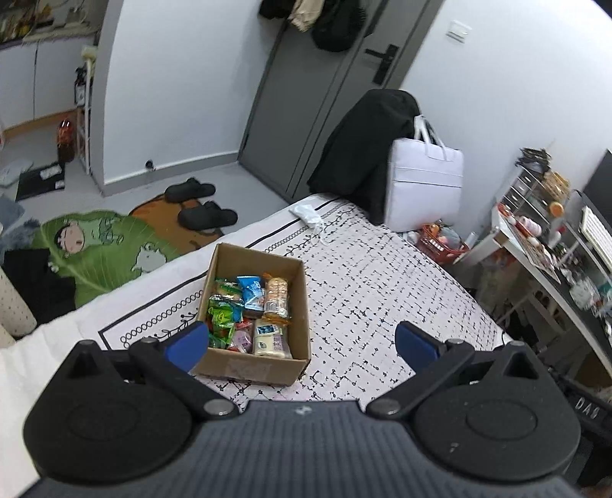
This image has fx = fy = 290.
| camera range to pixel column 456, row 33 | 77 centimeters |
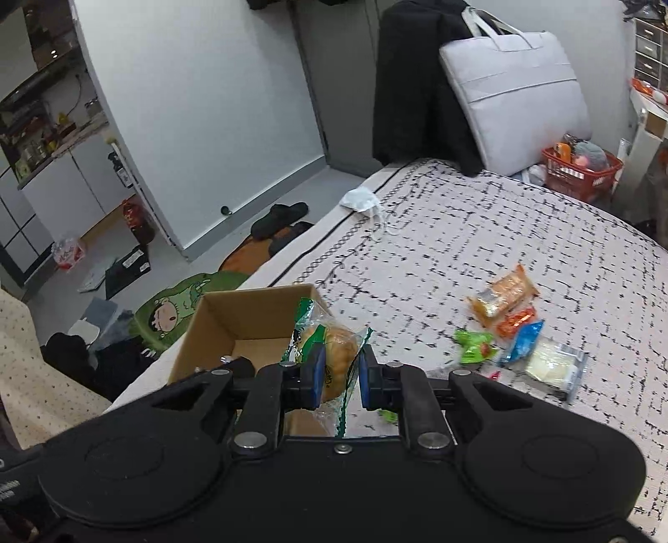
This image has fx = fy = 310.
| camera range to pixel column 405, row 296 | 40 centimeters |
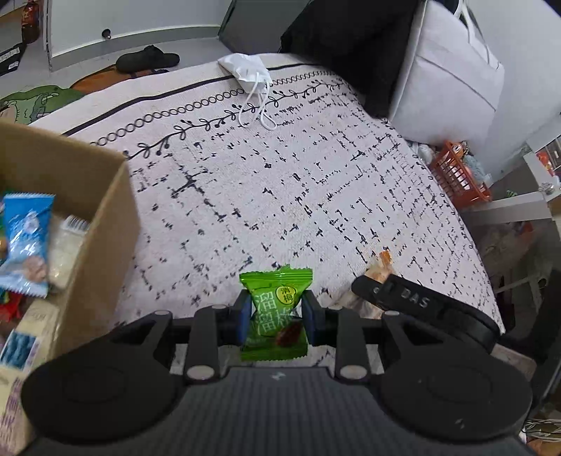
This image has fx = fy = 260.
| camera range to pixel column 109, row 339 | 7 centimeters |
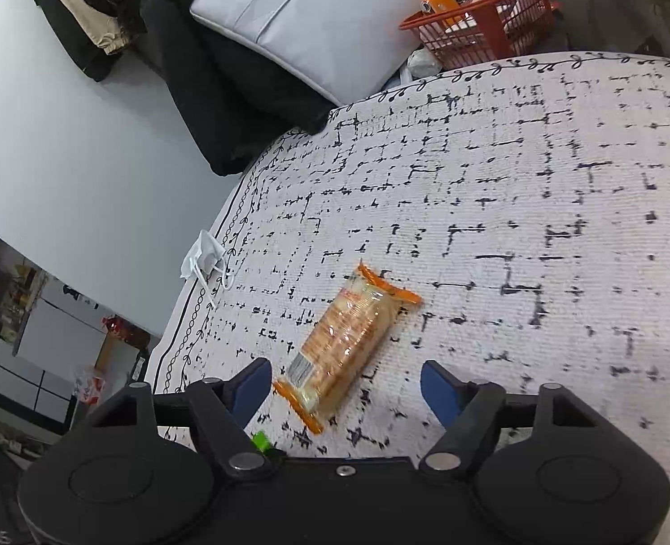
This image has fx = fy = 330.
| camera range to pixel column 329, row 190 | 31 centimeters |
